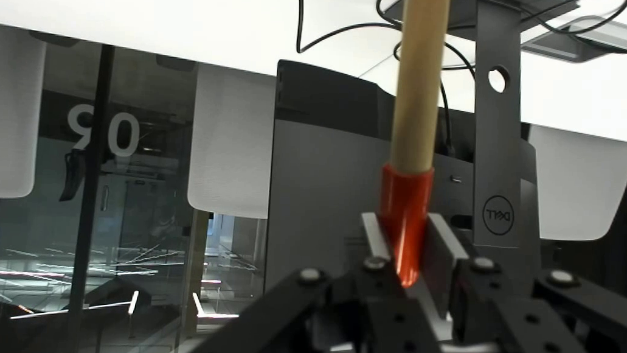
how far between the miniature baseball bat at 416,119 and the surface at 113,330
Round it. Spell it out.
Two hundred sixteen inches

depth of the miniature baseball bat at 416,119
Round it. Spell it out.
Six inches

Kindly provide the distance between the surface at 529,119 and the surface at 492,49. Round it. Spell it out.
Thirty inches

Let me know the depth of the surface at 72,153. Round it. Spell it out.
One hundred seventy-seven inches

What depth does the camera see the dark monitor stand at 497,154 at? Round it. Spell it out.
Twenty-five inches

